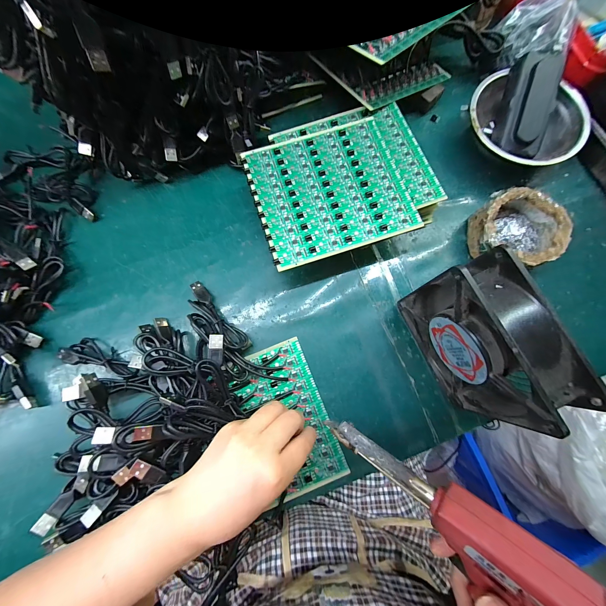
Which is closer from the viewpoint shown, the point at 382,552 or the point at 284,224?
the point at 284,224

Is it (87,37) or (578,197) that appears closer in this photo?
(87,37)

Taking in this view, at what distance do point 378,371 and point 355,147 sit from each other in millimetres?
244

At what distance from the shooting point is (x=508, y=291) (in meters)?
0.175

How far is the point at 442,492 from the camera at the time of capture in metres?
0.177

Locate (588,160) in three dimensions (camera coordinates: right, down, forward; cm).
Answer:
(33.5, -16.7, 30.2)

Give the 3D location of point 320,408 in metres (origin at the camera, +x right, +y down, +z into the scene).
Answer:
(0.018, 0.109, 0.264)

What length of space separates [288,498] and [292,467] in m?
0.086

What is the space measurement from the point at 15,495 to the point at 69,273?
0.755ft

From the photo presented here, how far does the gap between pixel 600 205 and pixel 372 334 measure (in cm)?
31.0

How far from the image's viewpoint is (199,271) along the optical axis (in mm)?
302

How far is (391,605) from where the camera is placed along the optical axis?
7.49 inches

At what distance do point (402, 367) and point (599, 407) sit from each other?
0.137m

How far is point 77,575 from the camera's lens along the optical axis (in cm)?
16.4

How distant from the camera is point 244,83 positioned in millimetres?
273

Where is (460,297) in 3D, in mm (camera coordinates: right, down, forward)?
(113, -4, 184)

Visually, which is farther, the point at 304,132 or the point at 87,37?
the point at 304,132

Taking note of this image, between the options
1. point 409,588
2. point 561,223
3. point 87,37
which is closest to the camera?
point 87,37

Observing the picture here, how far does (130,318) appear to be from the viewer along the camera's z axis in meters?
0.288

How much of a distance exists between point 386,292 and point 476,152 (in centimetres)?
21.7

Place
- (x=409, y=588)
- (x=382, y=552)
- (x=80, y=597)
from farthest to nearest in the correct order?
(x=382, y=552), (x=409, y=588), (x=80, y=597)

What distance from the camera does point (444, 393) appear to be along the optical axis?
0.265 metres

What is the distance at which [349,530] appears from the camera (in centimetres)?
30.6
